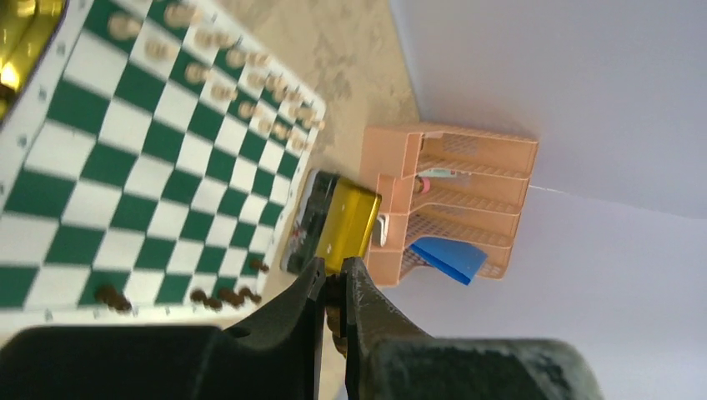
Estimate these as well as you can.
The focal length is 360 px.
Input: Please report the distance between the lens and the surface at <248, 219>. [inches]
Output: Relative to the camera, the surface at <248, 219> sits at a depth of 18.5 in.
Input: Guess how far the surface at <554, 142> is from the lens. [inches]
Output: Measured from the camera, the surface at <554, 142> is 31.4 in away.
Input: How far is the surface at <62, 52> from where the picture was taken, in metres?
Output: The range from the camera to the surface at <62, 52> is 0.263 m.
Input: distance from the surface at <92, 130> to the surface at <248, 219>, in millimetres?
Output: The Euclidean distance from the surface at <92, 130> to the surface at <248, 219> measures 210 mm.
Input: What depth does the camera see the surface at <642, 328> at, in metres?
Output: The surface at <642, 328> is at a depth of 0.767 m.
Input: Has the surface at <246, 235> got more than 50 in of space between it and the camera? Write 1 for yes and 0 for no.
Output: 0
